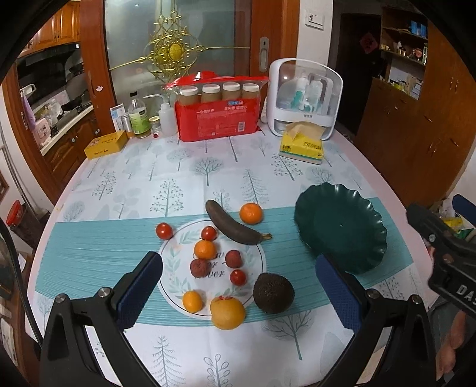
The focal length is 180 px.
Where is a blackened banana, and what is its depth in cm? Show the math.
Location: (237, 231)
Endpoints: (205, 209), (260, 242)
Size in the image = √((260 - 205)² + (242 - 209)²) = 64 px
Real size ≈ 12.6 cm
Distance from the camera = focal length × real size / size in the image = 180 × 12.6 / 64 = 35.4 cm
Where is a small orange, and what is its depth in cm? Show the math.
Location: (250, 212)
Endpoints: (239, 213), (262, 213)
Size in the image = 262 - 239 = 23 px
Real size ≈ 4.7 cm
Distance from the camera = focal length × real size / size in the image = 180 × 4.7 / 23 = 36.8 cm
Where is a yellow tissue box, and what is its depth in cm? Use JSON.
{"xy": [111, 143], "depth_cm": 55.6}
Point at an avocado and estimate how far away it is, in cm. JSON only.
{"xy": [273, 293], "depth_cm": 22.7}
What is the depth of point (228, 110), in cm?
54.1
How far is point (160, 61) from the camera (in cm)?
52.4
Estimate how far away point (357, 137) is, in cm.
188.4
